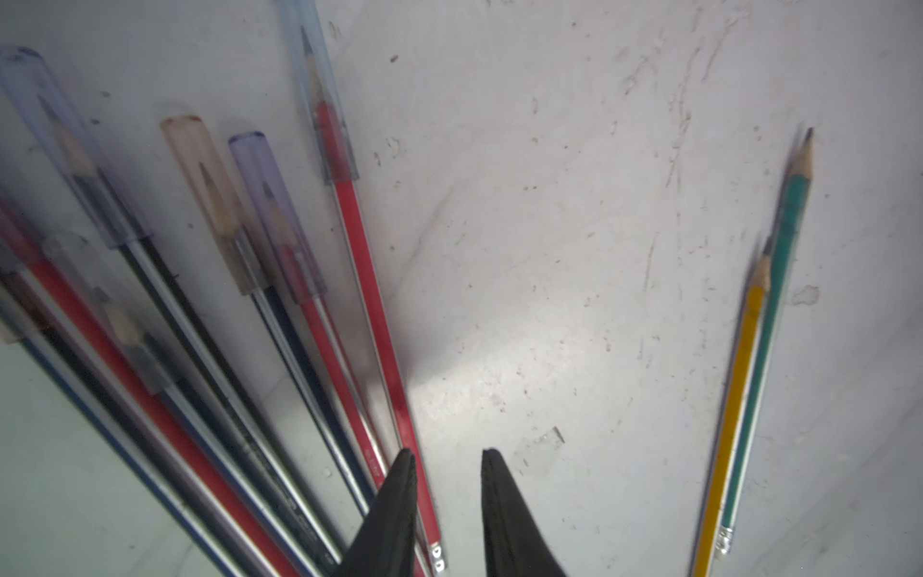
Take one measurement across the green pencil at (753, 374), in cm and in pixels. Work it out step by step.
Actual size ≈ 17.6 cm
Opposite edges: (718, 536), (808, 129)
Size in the image = sqrt((808 - 718)^2 + (536 - 129)^2) = 417 px
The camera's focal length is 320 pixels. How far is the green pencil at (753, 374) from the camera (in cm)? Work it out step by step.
Distance = focal length * actual size / size in the image = 320 * 17.6 / 417 = 13.5 cm
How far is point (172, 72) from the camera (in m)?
0.09
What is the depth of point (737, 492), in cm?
15.4
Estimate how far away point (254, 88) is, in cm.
9.3
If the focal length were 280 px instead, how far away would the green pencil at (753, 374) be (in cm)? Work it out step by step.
Distance = focal length * actual size / size in the image = 280 * 17.6 / 417 = 11.8 cm
